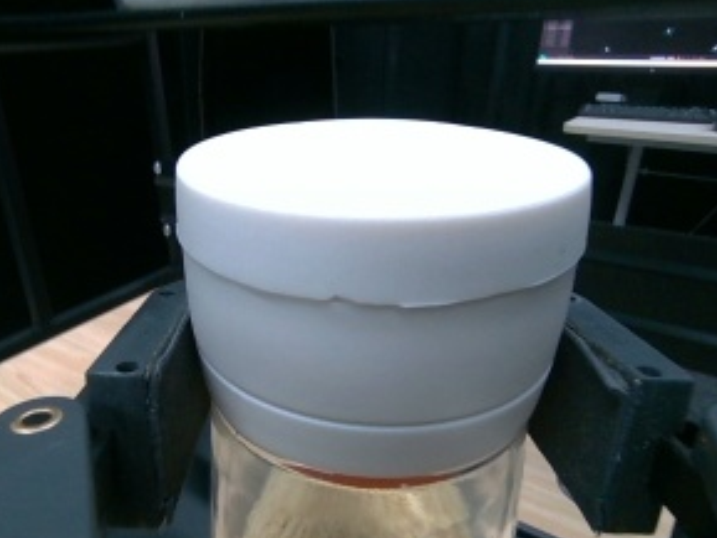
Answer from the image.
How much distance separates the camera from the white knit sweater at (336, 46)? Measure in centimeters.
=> white knit sweater not visible
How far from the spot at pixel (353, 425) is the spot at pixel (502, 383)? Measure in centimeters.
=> 1.9
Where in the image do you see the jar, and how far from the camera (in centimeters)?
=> (383, 340), 6.0 centimetres
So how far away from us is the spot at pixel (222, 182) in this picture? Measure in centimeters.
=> 6.1
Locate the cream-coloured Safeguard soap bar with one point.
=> not in frame
